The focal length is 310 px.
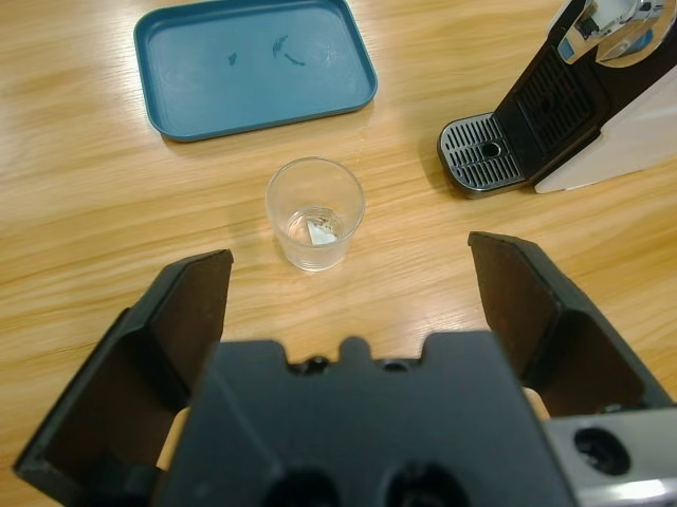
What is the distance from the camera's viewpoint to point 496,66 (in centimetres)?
38.5

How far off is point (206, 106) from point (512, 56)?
37.5 centimetres

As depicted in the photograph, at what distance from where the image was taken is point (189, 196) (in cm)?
30.2

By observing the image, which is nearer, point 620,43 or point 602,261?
point 620,43

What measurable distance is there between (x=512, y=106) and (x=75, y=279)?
1.427 feet

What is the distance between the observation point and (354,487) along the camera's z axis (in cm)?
3.9

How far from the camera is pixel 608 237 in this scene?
13.54 inches

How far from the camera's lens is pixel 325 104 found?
0.341 m

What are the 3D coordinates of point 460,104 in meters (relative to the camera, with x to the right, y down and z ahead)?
(0.134, -0.198, 0.365)

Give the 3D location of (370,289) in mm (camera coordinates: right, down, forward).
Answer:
(24, 15, 300)

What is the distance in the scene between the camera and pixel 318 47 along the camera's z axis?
1.177ft

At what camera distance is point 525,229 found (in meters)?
0.335

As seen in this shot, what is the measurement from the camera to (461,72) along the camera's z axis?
0.377 metres

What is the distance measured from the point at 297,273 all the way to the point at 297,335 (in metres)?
0.058

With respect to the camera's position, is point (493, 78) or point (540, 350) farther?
point (493, 78)

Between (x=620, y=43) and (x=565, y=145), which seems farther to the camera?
(x=565, y=145)

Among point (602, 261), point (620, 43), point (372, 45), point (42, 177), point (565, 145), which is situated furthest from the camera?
point (372, 45)

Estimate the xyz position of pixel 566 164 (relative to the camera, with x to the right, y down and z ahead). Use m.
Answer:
(0.202, -0.100, 0.286)

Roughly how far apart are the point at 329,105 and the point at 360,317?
232 millimetres

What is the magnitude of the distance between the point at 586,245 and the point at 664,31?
0.215 meters

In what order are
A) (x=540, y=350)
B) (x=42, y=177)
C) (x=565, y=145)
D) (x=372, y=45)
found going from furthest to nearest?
(x=372, y=45) > (x=42, y=177) > (x=565, y=145) > (x=540, y=350)

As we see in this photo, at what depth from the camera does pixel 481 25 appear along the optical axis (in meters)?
0.400

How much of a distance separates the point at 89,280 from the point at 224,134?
0.609 feet
